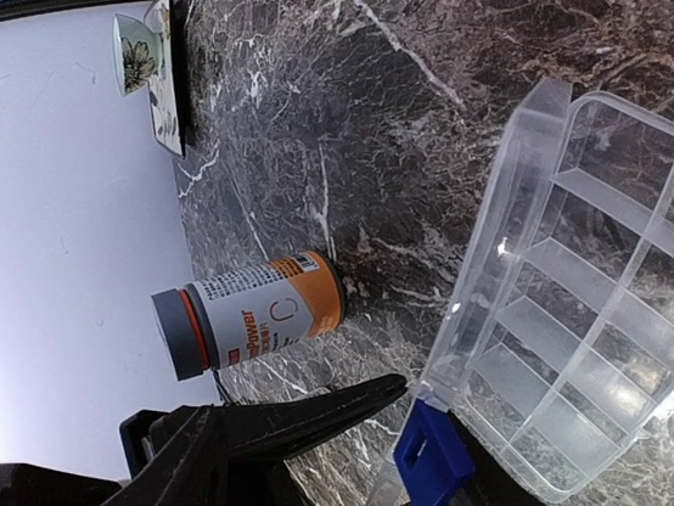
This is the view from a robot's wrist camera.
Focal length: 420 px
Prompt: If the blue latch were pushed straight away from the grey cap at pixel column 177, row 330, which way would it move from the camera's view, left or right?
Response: right

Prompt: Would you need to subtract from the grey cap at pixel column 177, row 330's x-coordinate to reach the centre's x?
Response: no

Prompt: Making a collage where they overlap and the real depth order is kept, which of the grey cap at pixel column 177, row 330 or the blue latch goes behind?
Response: the grey cap

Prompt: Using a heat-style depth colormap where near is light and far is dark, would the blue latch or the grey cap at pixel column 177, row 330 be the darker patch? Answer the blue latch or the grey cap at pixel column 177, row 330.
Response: the grey cap

